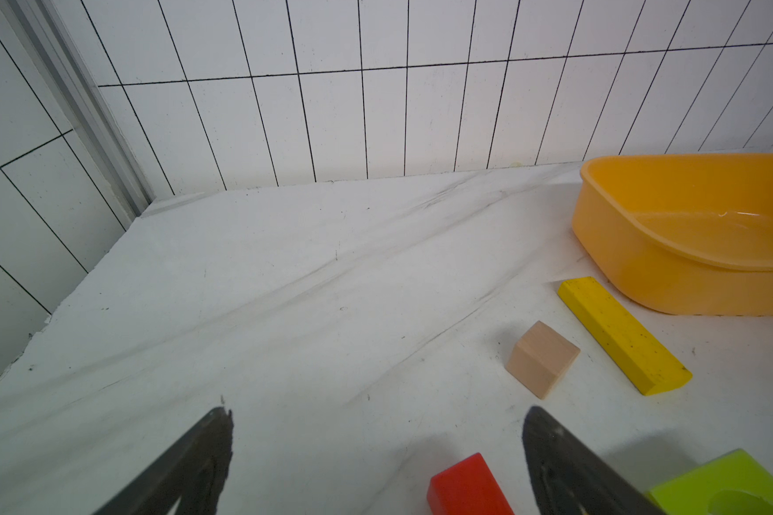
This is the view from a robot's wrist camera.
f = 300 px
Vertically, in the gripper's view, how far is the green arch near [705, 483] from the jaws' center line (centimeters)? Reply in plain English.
Aligning the fingers with the green arch near [705, 483], as seen in the wrist camera, takes a vertical move of 7.3 centimeters down.
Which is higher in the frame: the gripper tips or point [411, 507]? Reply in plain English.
In the frame, the gripper tips appear higher than point [411, 507].
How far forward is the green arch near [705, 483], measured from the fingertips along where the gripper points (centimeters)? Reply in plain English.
Along the gripper's pointing direction, the green arch near [705, 483] lies ahead of the fingertips by 1.9 centimeters.
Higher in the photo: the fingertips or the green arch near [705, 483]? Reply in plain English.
In the photo, the fingertips appear higher than the green arch near [705, 483].
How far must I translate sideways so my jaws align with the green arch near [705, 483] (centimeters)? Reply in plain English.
The left/right gap between the gripper fingers and the green arch near [705, 483] measures 16.6 centimeters to the right.
